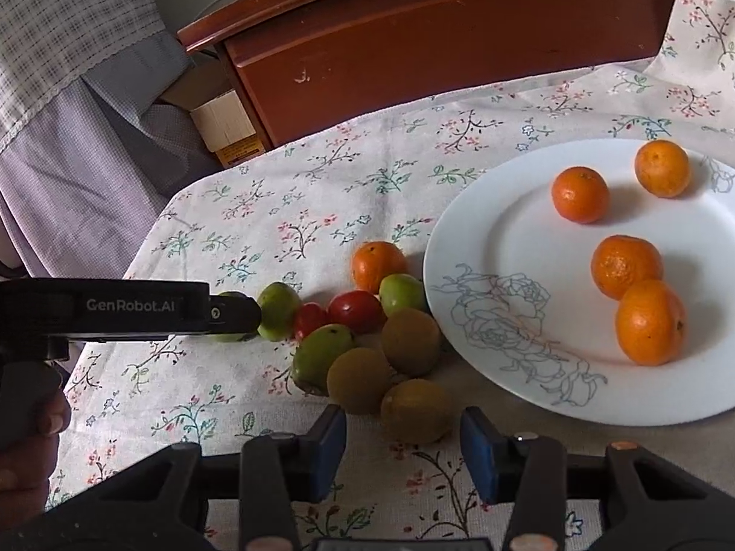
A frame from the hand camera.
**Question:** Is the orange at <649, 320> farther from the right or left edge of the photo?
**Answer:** Left

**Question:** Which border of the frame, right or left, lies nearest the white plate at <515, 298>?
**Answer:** Right

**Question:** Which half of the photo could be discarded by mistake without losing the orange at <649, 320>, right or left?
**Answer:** Left

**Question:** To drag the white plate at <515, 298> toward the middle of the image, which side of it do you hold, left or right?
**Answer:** Left

